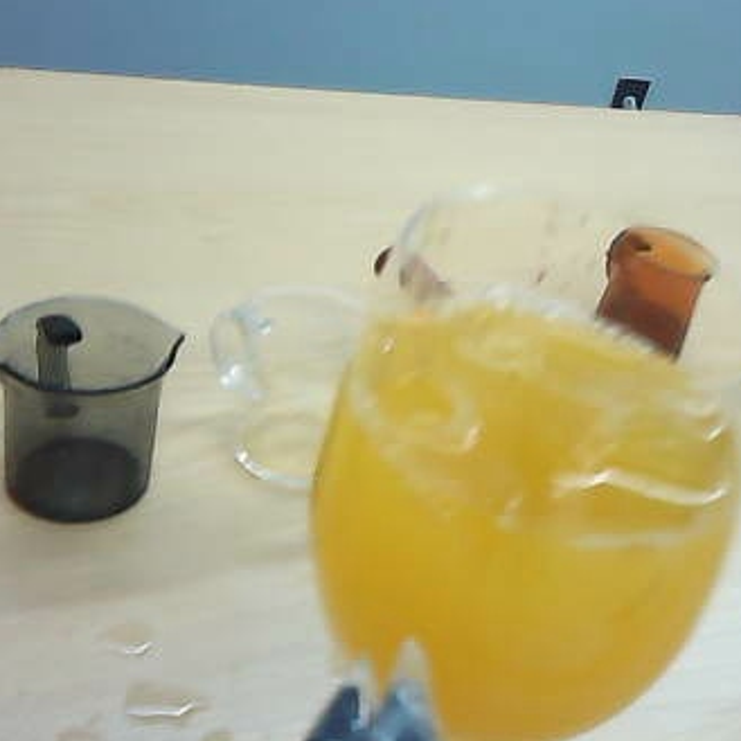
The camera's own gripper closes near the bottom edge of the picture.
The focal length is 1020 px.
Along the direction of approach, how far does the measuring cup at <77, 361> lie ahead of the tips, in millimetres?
Around 258 mm

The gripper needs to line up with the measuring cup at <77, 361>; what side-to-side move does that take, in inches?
5.4 in to the left

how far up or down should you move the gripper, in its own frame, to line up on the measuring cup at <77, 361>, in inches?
4.6 in down

